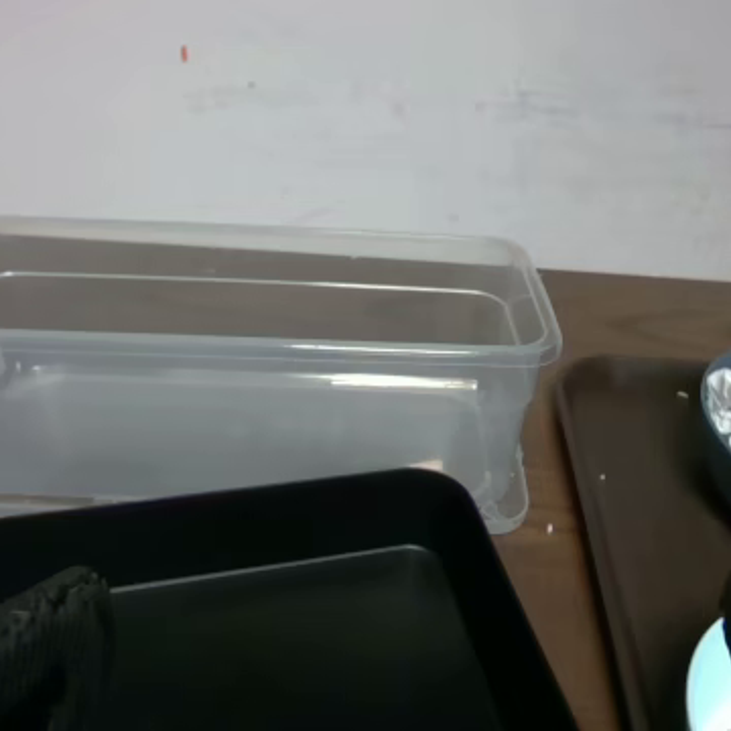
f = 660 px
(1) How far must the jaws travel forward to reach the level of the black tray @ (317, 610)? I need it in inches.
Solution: Still 5.4in.
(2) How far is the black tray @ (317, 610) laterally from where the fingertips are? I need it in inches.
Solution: It's 1.6in left.
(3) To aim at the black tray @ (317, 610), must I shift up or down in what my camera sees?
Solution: Down, in the camera frame.
